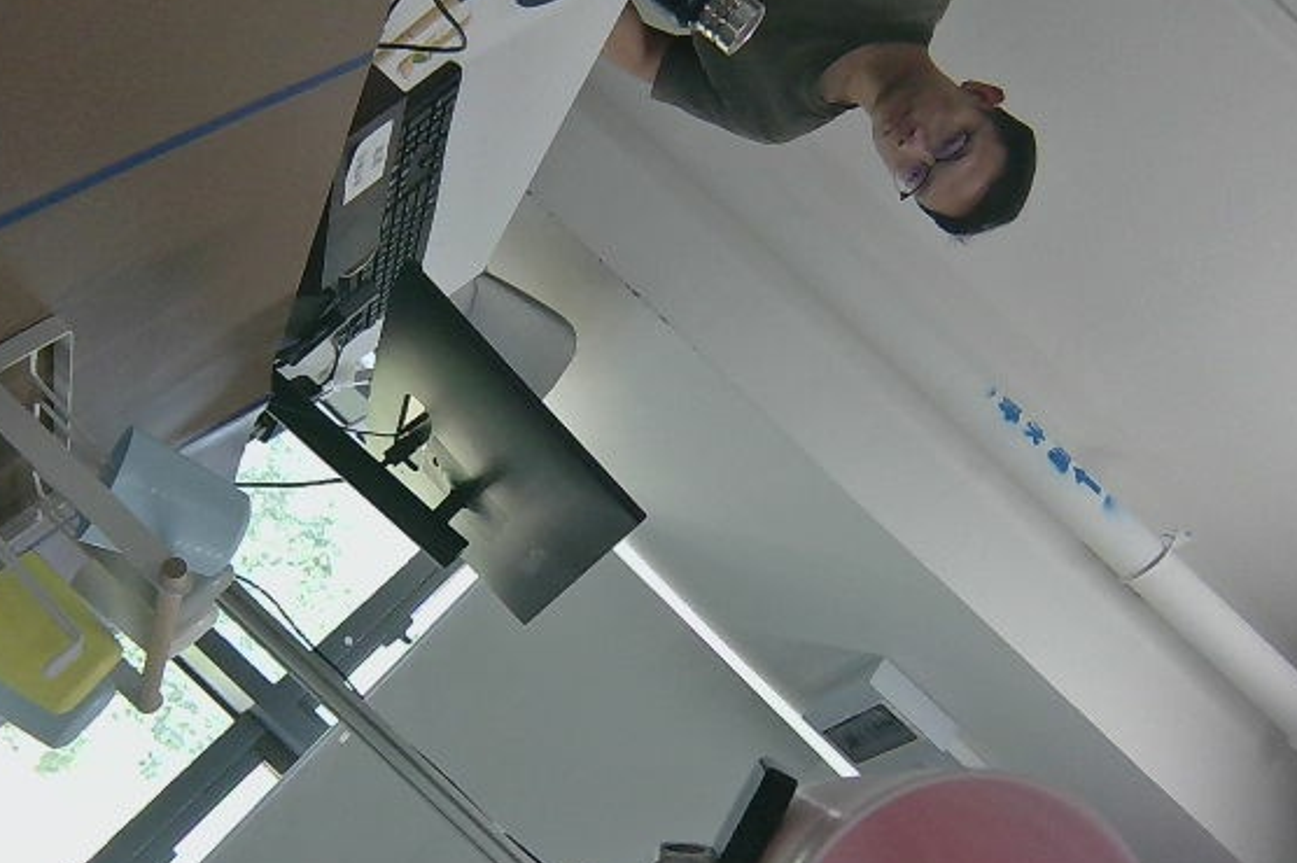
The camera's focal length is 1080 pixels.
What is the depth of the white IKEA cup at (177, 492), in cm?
62.4
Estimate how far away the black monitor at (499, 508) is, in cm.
116.1
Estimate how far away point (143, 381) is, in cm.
80.7
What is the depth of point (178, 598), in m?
0.621
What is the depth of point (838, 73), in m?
1.667
